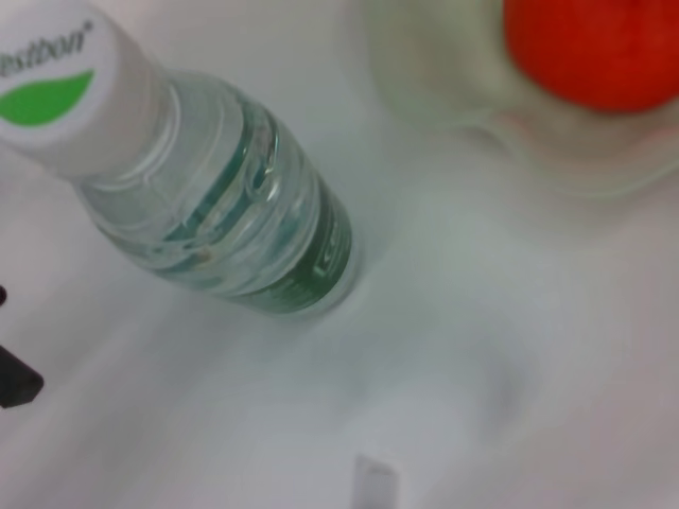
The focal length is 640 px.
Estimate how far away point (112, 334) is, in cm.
29.8
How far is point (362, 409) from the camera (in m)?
0.268
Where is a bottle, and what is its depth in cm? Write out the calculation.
Position in the image: (185, 172)
Edge pixels: (119, 248), (223, 82)
Apparent span = sqrt((223 - 119)^2 + (248 - 82)^2) = 196 px
Physical span ≈ 4.9 cm
Distance from the camera = focal length * physical span / apparent span = 640 * 4.9 / 196 = 16.0 cm
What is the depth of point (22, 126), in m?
0.114
